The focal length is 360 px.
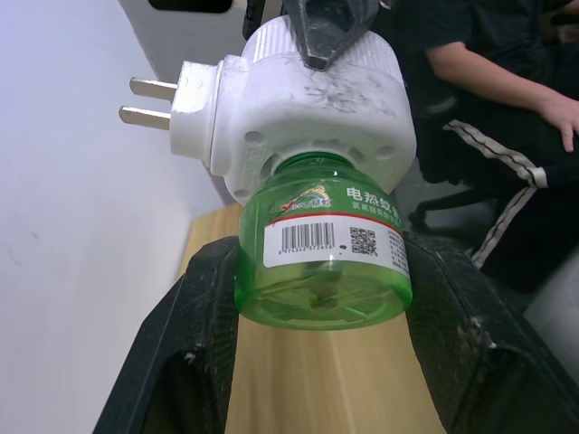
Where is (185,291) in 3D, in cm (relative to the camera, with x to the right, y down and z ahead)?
(-2.1, 1.5, 6.9)

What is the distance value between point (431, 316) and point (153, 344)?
53 mm

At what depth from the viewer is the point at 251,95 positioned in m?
0.088

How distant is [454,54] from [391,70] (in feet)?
2.771

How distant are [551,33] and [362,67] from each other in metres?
1.079

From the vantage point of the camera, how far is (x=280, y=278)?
0.230 ft

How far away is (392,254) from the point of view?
0.242 feet

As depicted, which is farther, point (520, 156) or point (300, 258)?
point (520, 156)

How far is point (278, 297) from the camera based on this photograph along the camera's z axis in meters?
0.075

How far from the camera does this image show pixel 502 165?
2.685 feet

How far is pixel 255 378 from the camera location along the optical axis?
324 mm

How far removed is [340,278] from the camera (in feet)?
0.225

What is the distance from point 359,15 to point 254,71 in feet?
0.110

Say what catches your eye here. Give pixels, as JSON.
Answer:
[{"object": "seated person", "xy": [506, 108]}]

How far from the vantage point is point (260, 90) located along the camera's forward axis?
0.287ft

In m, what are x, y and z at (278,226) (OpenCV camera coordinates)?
(-0.002, 0.002, 0.075)

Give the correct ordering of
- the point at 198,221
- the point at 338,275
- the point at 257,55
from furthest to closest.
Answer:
1. the point at 198,221
2. the point at 257,55
3. the point at 338,275

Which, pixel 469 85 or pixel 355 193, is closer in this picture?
pixel 355 193
